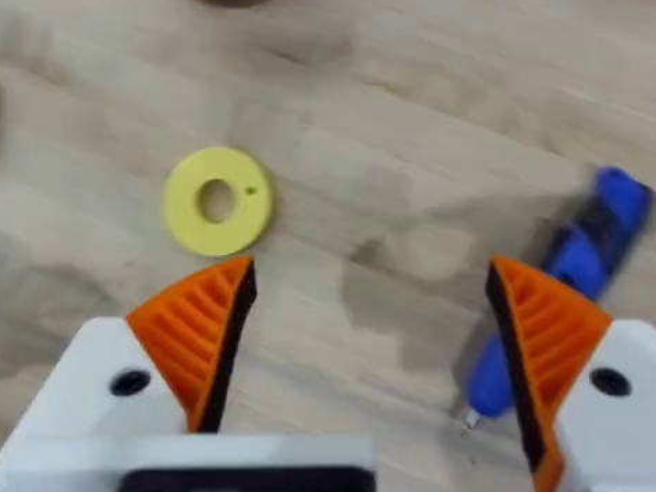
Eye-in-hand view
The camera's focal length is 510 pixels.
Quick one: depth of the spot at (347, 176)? approximately 419 millimetres
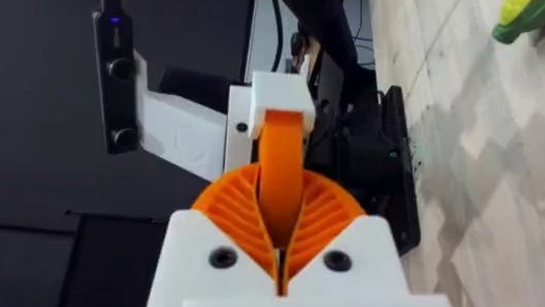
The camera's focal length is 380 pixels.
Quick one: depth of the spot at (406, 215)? approximately 395 millimetres
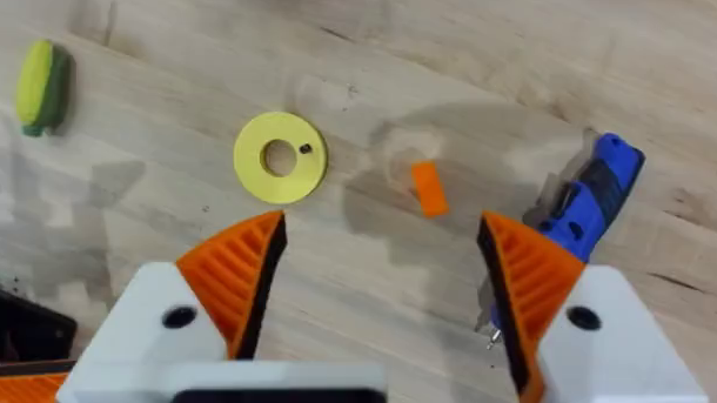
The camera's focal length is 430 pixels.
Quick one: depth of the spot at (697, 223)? approximately 409 millimetres
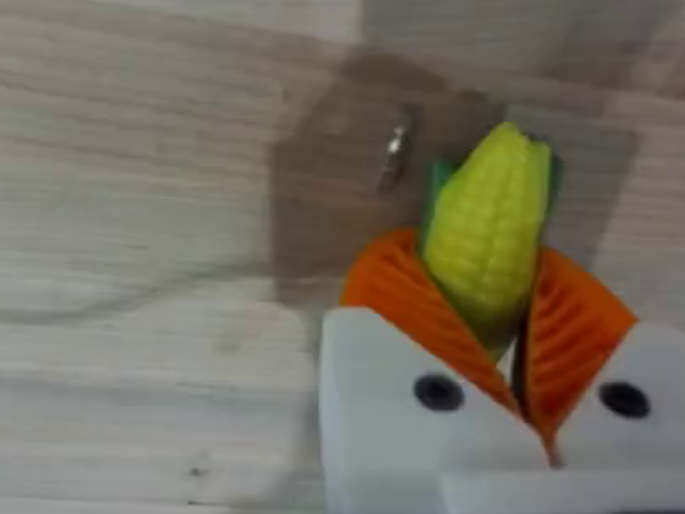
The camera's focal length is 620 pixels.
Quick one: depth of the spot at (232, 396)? approximately 228 millimetres
